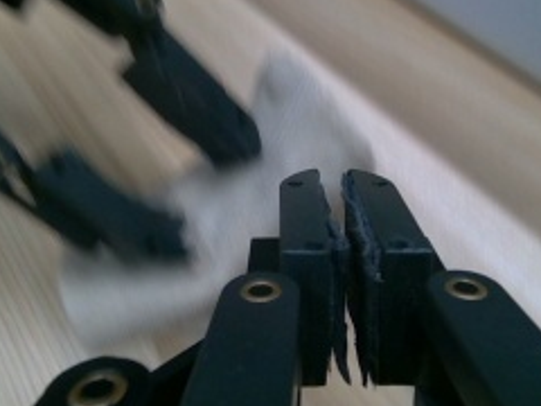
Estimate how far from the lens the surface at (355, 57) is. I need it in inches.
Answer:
Roughly 7.3 in.
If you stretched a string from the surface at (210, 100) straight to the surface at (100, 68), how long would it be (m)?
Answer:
Roughly 0.095 m.
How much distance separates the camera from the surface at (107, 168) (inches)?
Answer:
Roughly 7.0 in.
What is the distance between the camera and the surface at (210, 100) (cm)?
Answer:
Roughly 12.7 cm.
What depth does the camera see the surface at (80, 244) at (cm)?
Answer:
Roughly 12.2 cm.
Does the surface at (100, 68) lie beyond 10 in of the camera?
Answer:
No.
